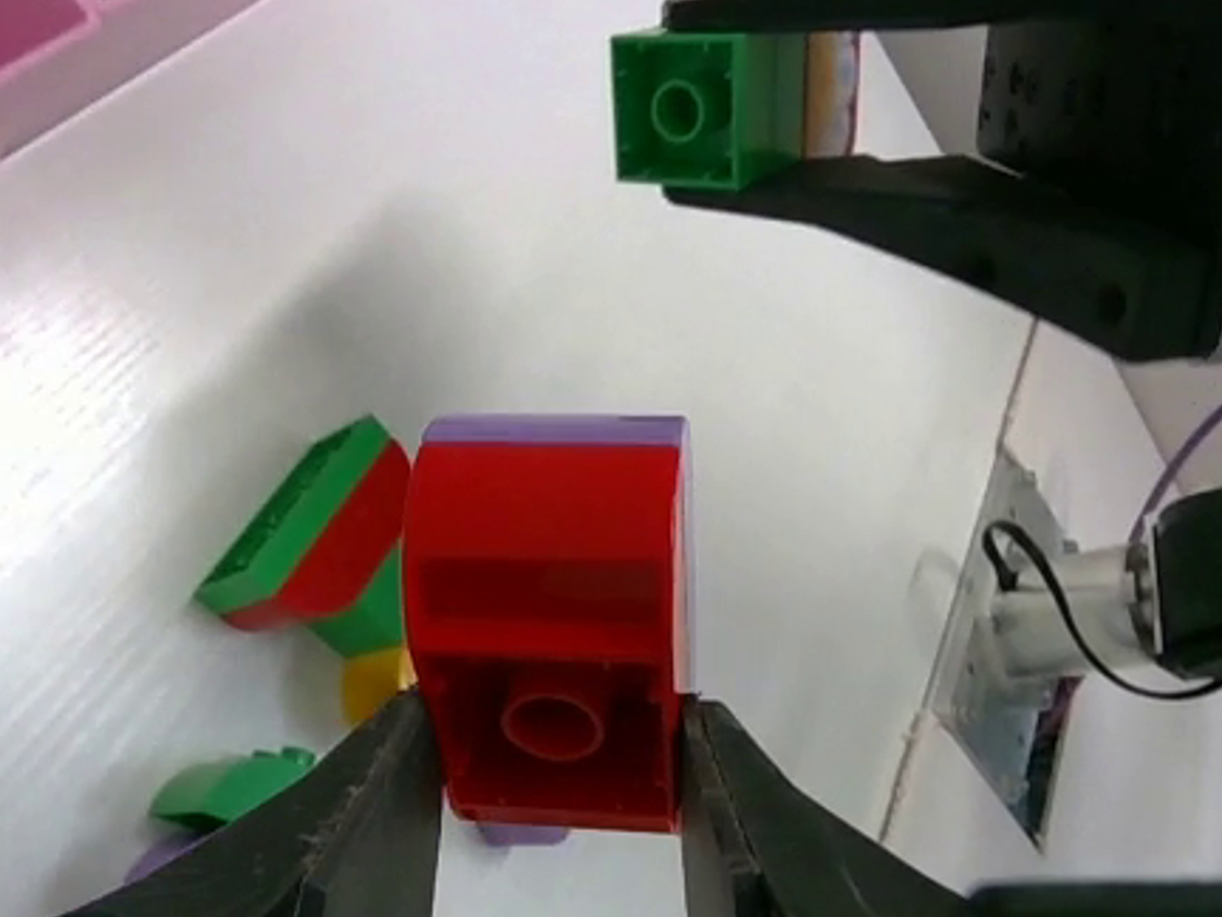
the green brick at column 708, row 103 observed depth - 24.0 cm
